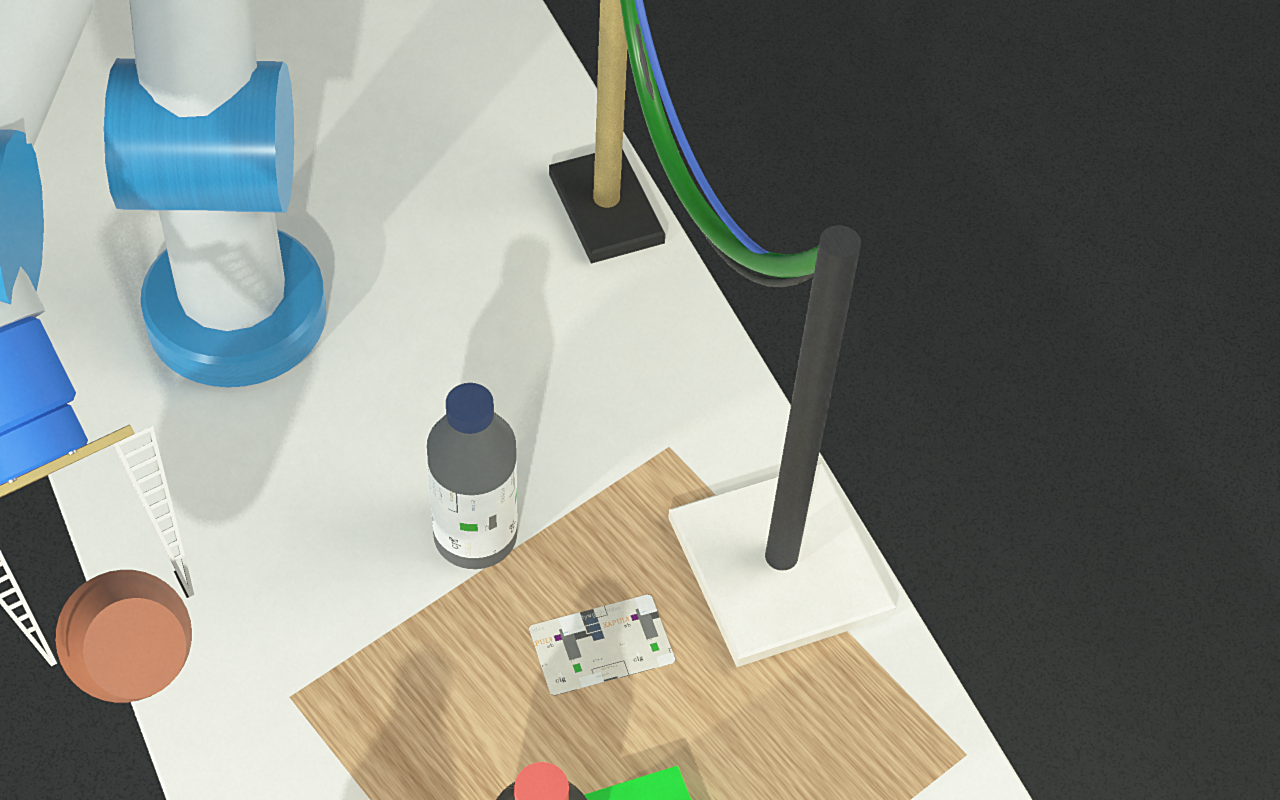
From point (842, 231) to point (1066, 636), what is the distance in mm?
1226

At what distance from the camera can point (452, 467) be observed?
4.356ft

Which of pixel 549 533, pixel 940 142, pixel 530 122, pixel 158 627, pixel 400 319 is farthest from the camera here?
pixel 940 142

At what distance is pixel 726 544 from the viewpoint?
1.42 meters

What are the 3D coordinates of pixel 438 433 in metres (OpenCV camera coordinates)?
(-0.128, 0.021, 1.332)

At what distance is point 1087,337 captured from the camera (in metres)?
2.51

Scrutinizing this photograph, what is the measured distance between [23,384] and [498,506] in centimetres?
36.1

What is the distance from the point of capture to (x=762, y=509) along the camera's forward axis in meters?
1.44

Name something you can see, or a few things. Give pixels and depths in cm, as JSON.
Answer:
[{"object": "card", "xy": [601, 644], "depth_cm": 138.9}]

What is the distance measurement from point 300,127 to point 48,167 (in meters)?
0.19

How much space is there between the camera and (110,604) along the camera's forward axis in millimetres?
1094

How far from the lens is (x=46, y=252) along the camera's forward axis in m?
1.56

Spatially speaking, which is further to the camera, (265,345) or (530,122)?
(530,122)

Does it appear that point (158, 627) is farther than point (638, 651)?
No

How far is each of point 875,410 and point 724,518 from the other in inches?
40.35

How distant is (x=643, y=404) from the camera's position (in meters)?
1.50

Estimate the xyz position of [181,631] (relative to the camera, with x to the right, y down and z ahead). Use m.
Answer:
(-0.241, 0.122, 1.103)

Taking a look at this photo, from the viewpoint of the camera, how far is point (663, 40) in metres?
2.76
